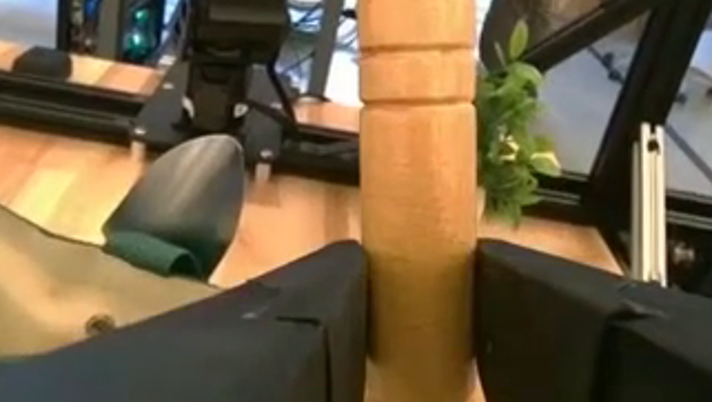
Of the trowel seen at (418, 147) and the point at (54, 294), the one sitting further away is the point at (54, 294).
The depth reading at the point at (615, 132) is 64.3 centimetres.
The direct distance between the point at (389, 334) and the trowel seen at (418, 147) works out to 2.7 centimetres.
